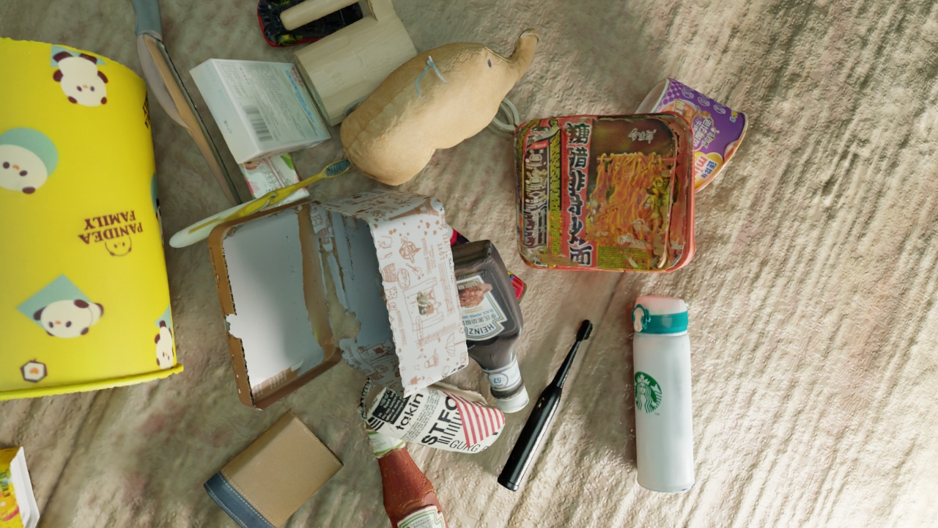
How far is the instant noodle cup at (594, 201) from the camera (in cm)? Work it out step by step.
Edges: (516, 191), (694, 191)
Actual span across the line of sight ≈ 19.0 cm
Apparent span = 694 − 516 = 178 px
Focal length ≈ 670 px
Distance = focal length × actual span ÷ apparent span = 670 × 19.0 ÷ 178 = 71.5 cm
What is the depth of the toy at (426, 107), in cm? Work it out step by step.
Edges: (348, 159), (537, 30)
Actual span across the line of sight ≈ 22.1 cm
Apparent span = √((537 − 348)² + (159 − 30)²) = 229 px
Distance = focal length × actual span ÷ apparent span = 670 × 22.1 ÷ 229 = 64.7 cm
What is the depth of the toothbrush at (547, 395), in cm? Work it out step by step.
Edges: (589, 320), (505, 487)
Actual span across the line of sight ≈ 21.6 cm
Apparent span = √((589 − 505)² + (487 − 320)²) = 187 px
Distance = focal length × actual span ÷ apparent span = 670 × 21.6 ÷ 187 = 77.4 cm
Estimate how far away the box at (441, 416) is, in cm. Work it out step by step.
Edges: (360, 396), (503, 429)
Actual span across the line of sight ≈ 15.6 cm
Apparent span = √((503 − 360)² + (429 − 396)²) = 147 px
Distance = focal length × actual span ÷ apparent span = 670 × 15.6 ÷ 147 = 71.1 cm
